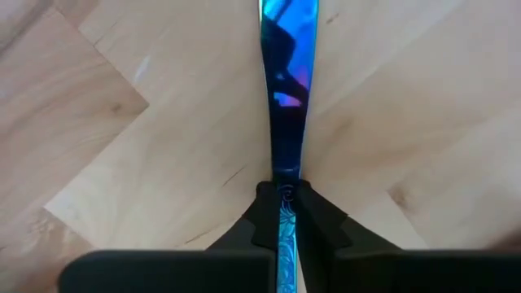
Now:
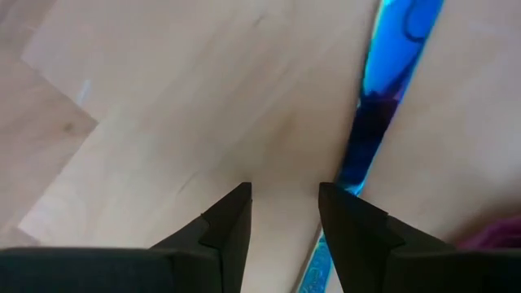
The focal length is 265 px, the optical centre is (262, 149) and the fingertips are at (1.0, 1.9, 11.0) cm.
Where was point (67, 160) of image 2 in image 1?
[110, 141]
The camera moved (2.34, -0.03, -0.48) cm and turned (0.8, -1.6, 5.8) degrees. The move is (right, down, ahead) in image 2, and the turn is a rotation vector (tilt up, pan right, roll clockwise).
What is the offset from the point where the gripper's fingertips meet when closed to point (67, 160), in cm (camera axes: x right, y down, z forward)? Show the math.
Match in image 1: (110, 141)
Lens distortion: small
Corrected for the turn = (110, 141) rotated by (-0.8, 1.6, -5.8) degrees = (120, 160)
Parallax in x = 120 - 67 = 53 px
Pixels from centre = 120 - 262 = -142 px
Depth = (focal length * move right - pixels from centre * move ahead) / parallax = (265 * 2.34 - (-142) * (-0.48)) / 53 = (620.1 - 68.16) / 53 = 551.94 / 53 = 10.4 cm
Right of the camera ~ -7.8 cm
Down from the camera ~ 0.5 cm
From the fingertips = (right, down, depth) - fingertips = (-7.8, 0.5, 10.4) - (1.0, 1.9, 11.0) = (-8.8, -1.4, -0.6) cm
Is that point where the fingertips would close? no
